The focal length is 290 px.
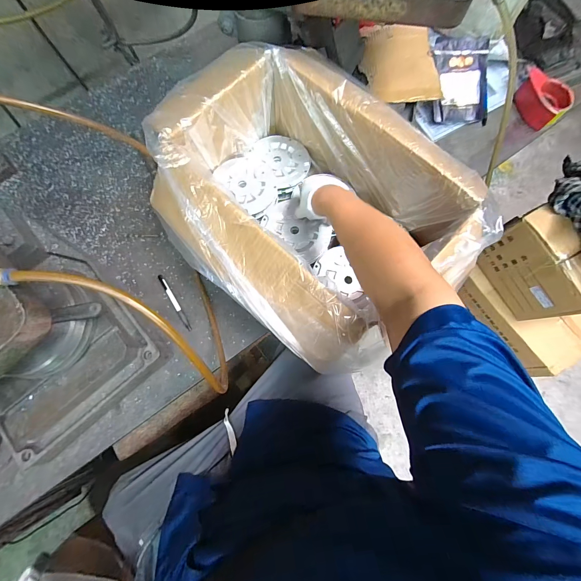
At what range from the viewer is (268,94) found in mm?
548

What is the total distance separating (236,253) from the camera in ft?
1.49

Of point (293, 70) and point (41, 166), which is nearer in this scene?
point (293, 70)

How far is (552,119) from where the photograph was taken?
0.68m

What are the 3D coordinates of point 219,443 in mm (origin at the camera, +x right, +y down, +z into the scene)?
(-134, 288, 556)

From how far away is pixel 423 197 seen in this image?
1.645ft

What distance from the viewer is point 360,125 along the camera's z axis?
483 millimetres

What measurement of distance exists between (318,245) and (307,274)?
0.17 metres

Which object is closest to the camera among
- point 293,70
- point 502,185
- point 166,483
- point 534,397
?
point 534,397

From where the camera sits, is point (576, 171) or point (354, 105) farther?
point (576, 171)

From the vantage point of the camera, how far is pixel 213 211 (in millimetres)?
446

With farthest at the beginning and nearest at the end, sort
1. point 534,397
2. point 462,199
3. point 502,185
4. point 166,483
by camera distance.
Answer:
point 502,185 → point 166,483 → point 462,199 → point 534,397

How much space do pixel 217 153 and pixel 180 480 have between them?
0.61 m

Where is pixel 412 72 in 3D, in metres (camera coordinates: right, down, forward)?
(0.270, -0.485, 0.654)

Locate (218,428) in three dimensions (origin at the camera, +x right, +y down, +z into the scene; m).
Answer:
(-0.140, 0.270, 0.575)

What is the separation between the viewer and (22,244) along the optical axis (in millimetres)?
571

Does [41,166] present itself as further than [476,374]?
Yes

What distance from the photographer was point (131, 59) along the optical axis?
0.75m

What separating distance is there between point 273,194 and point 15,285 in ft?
1.39

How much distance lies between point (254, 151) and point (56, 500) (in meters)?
1.11

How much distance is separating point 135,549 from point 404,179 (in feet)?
2.58

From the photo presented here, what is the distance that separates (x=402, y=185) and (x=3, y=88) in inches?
41.09

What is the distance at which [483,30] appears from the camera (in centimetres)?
70.6
